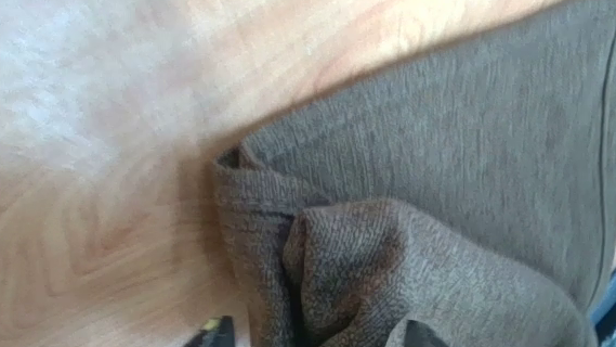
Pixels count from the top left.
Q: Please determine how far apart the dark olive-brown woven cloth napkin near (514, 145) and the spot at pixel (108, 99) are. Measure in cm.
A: From the dark olive-brown woven cloth napkin near (514, 145) to the spot at pixel (108, 99) it is 15.2 centimetres.
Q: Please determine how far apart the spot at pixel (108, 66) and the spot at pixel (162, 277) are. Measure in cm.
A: From the spot at pixel (108, 66) to the spot at pixel (162, 277) it is 5.0 centimetres.
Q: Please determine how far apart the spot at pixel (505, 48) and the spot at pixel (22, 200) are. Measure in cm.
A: From the spot at pixel (505, 48) to the spot at pixel (22, 200) it is 15.7 centimetres.
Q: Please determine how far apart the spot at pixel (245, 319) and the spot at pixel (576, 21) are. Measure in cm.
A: From the spot at pixel (245, 319) to the spot at pixel (576, 21) it is 16.2 centimetres.
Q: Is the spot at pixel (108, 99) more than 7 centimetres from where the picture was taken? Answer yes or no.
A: Yes.
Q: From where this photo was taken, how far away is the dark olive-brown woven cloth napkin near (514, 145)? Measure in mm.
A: The camera is separated from the dark olive-brown woven cloth napkin near (514, 145) by 247 millimetres.
